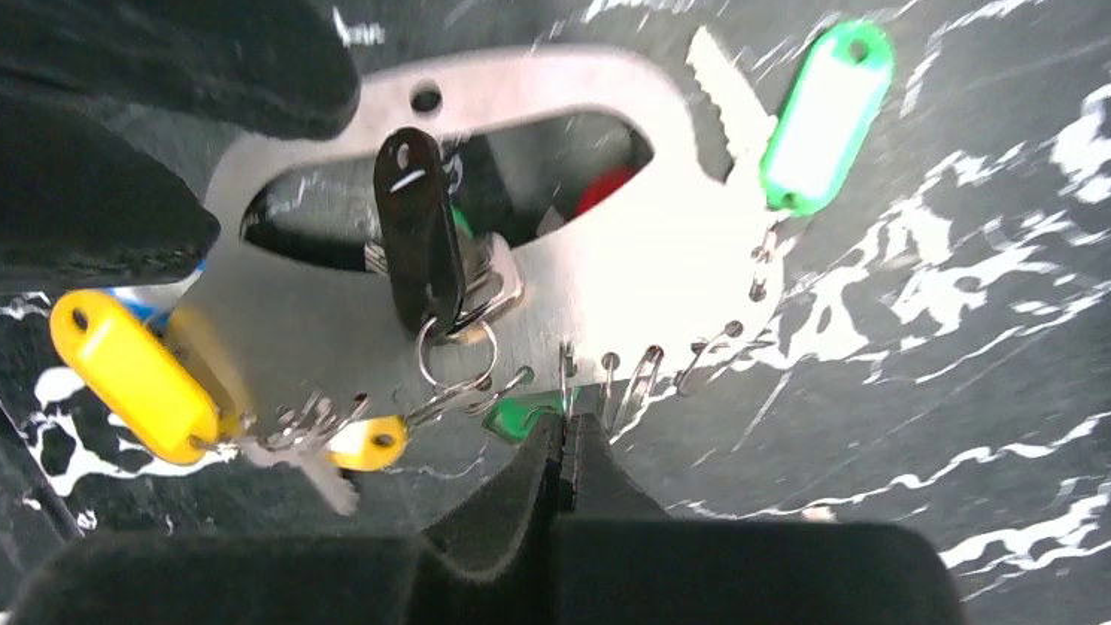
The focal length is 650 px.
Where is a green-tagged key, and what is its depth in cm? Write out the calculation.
Location: (847, 70)
Edge pixels: (789, 100), (863, 135)
Span in the image = sqrt((863 - 789)**2 + (135 - 100)**2) = 82 px
Physical span ~ 2.2 cm
Depth = focal length * physical span / span in the image = 650 * 2.2 / 82 = 17.4 cm
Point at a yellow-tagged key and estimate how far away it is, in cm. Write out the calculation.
Location: (109, 349)
Edge pixels: (105, 402), (163, 346)
Span in the image = sqrt((163 - 105)**2 + (402 - 346)**2) = 81 px
Physical span ~ 1.9 cm
Depth = focal length * physical span / span in the image = 650 * 1.9 / 81 = 15.2 cm
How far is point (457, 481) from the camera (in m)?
0.202
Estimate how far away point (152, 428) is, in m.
0.153
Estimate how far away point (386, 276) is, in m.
0.160
